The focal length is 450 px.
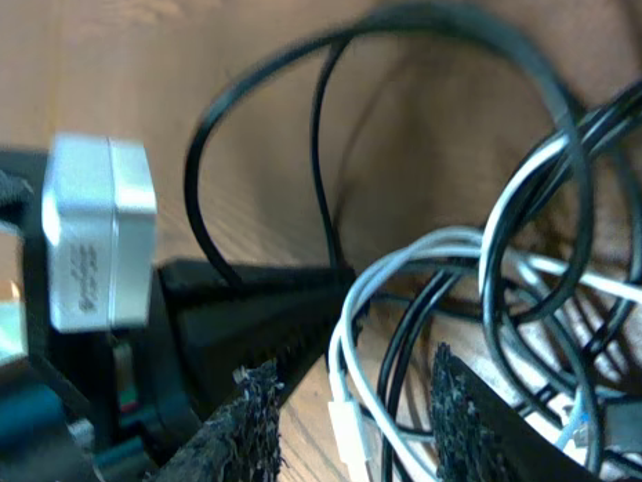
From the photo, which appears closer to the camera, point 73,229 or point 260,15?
point 73,229

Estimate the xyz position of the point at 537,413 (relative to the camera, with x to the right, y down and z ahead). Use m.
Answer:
(0.074, 0.059, 0.150)

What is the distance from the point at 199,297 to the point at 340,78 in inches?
5.31

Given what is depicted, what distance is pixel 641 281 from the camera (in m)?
0.129

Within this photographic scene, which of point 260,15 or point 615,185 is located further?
point 260,15

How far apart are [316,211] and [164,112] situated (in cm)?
23.8

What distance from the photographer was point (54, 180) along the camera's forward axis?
11.3 cm

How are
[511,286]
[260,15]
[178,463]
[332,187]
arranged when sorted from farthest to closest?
[260,15] > [332,187] > [511,286] > [178,463]

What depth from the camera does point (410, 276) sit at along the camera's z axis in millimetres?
197

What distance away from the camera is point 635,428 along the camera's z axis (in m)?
0.125

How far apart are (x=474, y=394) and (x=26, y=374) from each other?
154mm

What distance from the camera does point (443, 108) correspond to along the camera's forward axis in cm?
18.4

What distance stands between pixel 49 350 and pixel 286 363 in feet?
0.266

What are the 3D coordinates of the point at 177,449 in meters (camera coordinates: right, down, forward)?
(-0.043, 0.062, 0.135)

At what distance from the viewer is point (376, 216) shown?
213 millimetres

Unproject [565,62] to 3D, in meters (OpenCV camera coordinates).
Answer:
(0.083, -0.060, 0.147)

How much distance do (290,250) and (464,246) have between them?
0.122 metres

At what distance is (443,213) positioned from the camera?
18.4cm

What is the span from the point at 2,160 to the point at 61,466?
3.77 inches

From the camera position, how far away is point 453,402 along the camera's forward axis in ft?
0.253

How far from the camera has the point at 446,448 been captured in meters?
0.066

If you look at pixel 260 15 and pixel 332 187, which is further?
pixel 260 15

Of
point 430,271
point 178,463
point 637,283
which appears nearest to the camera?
point 178,463
